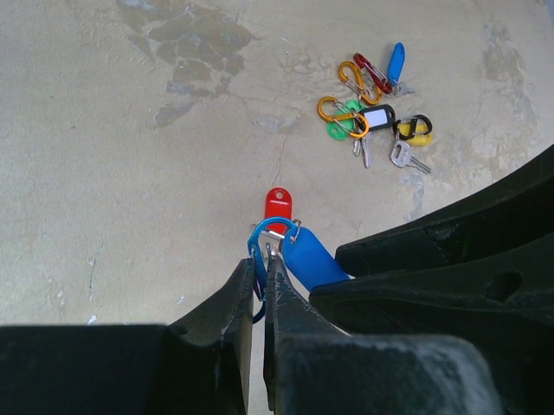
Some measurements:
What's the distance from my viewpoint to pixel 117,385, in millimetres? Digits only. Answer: 29
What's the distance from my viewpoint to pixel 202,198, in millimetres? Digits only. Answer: 249
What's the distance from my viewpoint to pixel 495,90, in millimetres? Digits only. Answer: 410
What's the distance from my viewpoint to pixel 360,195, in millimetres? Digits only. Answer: 307
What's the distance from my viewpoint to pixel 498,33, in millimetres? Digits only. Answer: 427
